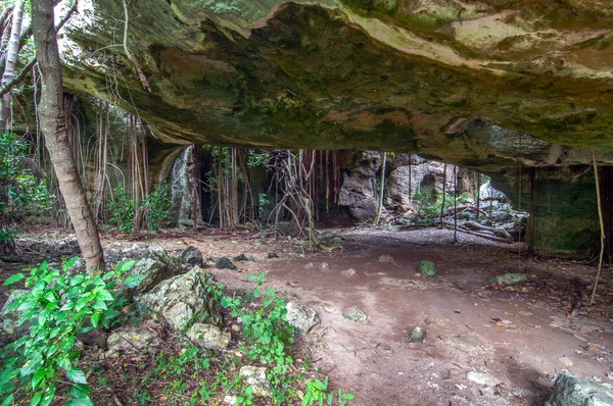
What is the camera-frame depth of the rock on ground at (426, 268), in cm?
384.4
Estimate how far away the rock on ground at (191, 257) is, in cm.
350.6
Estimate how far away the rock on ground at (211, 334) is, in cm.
195.3
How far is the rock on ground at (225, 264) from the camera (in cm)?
358.0
